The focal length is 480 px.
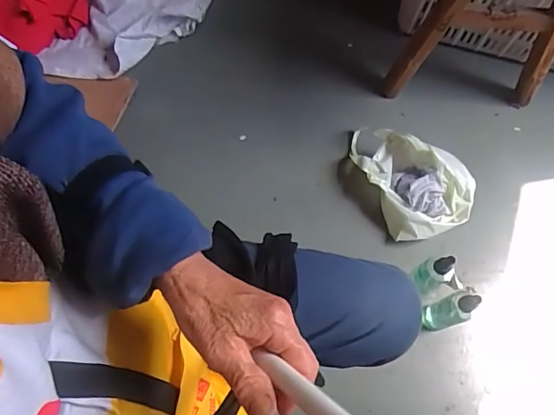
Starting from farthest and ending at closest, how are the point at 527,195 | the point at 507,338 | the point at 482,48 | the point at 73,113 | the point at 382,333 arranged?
the point at 482,48 → the point at 527,195 → the point at 507,338 → the point at 382,333 → the point at 73,113

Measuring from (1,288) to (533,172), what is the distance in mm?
1089

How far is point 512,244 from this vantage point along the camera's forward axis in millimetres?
1004

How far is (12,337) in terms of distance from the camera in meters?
0.261

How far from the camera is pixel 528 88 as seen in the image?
1.070 meters

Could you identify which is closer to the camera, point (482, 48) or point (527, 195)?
point (527, 195)

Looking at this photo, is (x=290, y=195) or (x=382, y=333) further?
(x=290, y=195)

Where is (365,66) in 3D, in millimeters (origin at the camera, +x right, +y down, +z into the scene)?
(215, -342, 1164)

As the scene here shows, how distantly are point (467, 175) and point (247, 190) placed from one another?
1.587 feet

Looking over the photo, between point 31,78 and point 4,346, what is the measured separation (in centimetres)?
18.8

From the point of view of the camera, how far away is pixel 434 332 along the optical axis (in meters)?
0.925

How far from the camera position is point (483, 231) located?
102.3 cm

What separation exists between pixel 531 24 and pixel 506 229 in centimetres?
41.1

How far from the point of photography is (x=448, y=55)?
3.884 ft

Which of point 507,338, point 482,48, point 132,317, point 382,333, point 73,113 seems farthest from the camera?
point 482,48

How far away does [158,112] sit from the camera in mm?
1192

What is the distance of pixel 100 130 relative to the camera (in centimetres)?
36.1

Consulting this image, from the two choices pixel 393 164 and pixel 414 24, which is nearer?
pixel 393 164

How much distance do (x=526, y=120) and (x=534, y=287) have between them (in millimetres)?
395

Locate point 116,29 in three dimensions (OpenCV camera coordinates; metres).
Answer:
(-0.383, -0.423, 1.133)

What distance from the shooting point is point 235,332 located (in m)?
0.308

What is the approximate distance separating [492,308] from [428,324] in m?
0.155

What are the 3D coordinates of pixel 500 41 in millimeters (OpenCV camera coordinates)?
(521, -387, 1123)
